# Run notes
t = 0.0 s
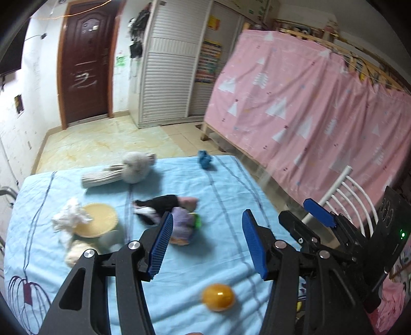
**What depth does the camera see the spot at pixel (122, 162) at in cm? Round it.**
The z-distance from the camera to the spot at pixel (122, 162) is 26 cm.

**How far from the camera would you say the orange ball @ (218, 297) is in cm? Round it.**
From the lens, the orange ball @ (218, 297) is about 14 cm away.

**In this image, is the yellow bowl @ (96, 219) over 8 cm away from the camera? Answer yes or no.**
Yes

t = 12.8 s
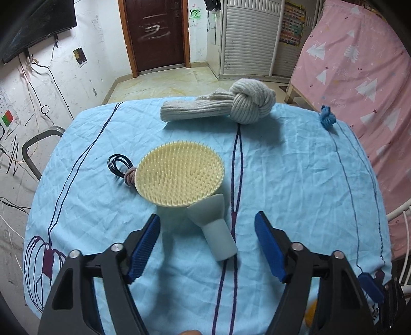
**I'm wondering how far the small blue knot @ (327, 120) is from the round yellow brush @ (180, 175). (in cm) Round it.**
Measured point to point, the round yellow brush @ (180, 175) and the small blue knot @ (327, 120) are 25 cm apart.

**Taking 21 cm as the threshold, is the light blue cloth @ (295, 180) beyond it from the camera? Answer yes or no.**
No

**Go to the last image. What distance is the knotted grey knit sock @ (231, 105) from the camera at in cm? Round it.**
The distance from the camera to the knotted grey knit sock @ (231, 105) is 17 cm.

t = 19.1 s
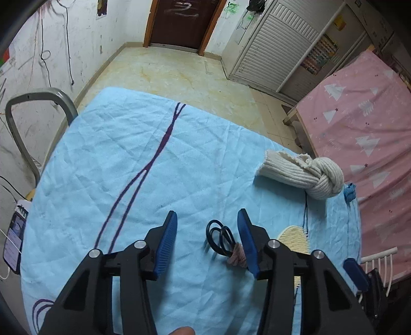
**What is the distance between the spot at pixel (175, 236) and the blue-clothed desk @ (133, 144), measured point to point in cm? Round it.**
Measured in 3D, the distance from the spot at pixel (175, 236) to the blue-clothed desk @ (133, 144) is 9 cm.

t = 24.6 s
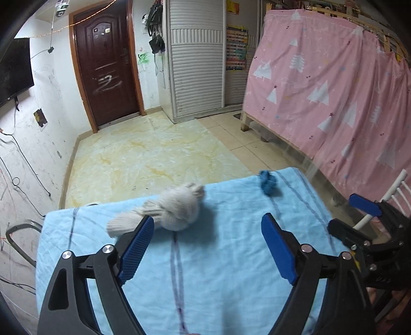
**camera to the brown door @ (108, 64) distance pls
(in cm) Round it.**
Relative to the camera, the brown door @ (108, 64) sits at a depth of 147 cm.

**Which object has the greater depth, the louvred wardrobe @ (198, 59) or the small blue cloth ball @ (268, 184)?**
Of the pair the louvred wardrobe @ (198, 59) and the small blue cloth ball @ (268, 184), the one farther out is the louvred wardrobe.

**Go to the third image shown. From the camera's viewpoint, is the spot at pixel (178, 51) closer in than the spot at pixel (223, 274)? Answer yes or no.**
No

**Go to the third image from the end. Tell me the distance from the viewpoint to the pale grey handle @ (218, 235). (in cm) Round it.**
The range from the camera to the pale grey handle @ (218, 235) is 11 cm.

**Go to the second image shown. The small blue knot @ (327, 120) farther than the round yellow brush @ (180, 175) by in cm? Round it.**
Subtracting the depth of the round yellow brush @ (180, 175) from that of the small blue knot @ (327, 120) gives 7 cm.

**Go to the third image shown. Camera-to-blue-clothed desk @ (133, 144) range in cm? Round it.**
The distance between the lens and the blue-clothed desk @ (133, 144) is 14 cm.

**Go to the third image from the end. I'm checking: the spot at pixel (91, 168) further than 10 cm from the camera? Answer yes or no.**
Yes

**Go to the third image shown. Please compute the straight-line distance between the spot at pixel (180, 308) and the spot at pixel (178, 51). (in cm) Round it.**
From the spot at pixel (180, 308) to the spot at pixel (178, 51) it is 249 cm.

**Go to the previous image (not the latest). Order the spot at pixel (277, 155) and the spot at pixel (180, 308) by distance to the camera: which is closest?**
The spot at pixel (277, 155) and the spot at pixel (180, 308) differ in depth, and the closer of them is the spot at pixel (180, 308).

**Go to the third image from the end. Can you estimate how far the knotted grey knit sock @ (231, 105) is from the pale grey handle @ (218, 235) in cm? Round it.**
The distance of the pale grey handle @ (218, 235) from the knotted grey knit sock @ (231, 105) is about 14 cm.

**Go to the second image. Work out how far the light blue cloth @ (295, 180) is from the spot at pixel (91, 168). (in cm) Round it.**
The 3D distance between the light blue cloth @ (295, 180) and the spot at pixel (91, 168) comes to 24 cm.

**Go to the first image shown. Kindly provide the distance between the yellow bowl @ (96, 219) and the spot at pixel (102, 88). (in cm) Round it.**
distance from the yellow bowl @ (96, 219) to the spot at pixel (102, 88) is roughly 248 cm

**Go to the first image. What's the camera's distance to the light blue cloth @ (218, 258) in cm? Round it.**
The light blue cloth @ (218, 258) is at a depth of 21 cm.

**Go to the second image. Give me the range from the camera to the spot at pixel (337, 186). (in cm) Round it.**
The spot at pixel (337, 186) sits 15 cm from the camera.

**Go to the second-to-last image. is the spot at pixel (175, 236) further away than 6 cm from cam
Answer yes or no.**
Yes

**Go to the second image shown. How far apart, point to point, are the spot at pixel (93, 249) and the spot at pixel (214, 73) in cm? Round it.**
Measured in 3D, the distance from the spot at pixel (93, 249) to the spot at pixel (214, 73) is 224 cm.

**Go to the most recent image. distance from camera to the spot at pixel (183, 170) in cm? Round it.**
Looking through the camera, the spot at pixel (183, 170) is about 138 cm away.

